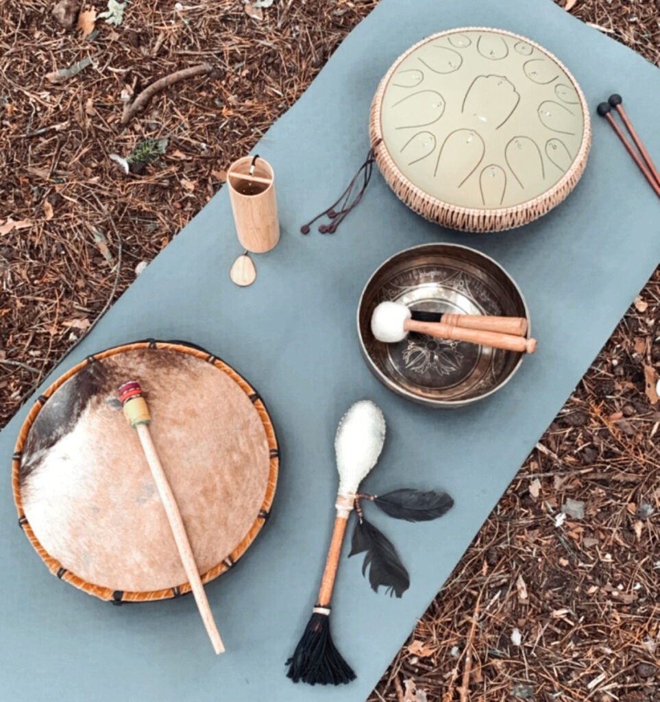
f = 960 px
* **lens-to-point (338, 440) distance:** 1.36 m.
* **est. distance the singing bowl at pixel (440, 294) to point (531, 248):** 0.16 m.
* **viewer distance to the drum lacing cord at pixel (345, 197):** 1.48 m.
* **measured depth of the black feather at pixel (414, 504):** 1.37 m.
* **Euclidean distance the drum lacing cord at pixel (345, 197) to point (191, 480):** 0.52 m.
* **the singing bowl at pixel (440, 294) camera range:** 1.43 m.
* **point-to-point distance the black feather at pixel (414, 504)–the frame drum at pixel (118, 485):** 0.42 m.
